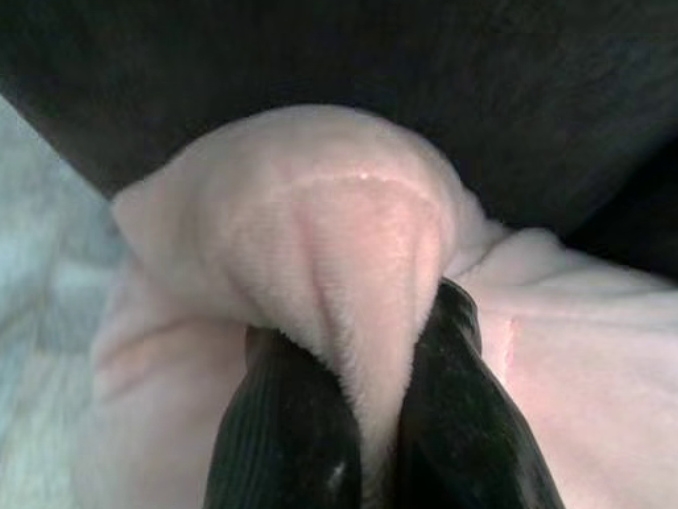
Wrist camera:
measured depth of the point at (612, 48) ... 12.6 cm.
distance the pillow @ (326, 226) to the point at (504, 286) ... 8.6 cm.
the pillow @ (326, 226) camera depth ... 6.2 cm.
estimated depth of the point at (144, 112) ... 15.5 cm.
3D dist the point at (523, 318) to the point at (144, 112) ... 11.8 cm.
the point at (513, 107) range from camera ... 14.3 cm.
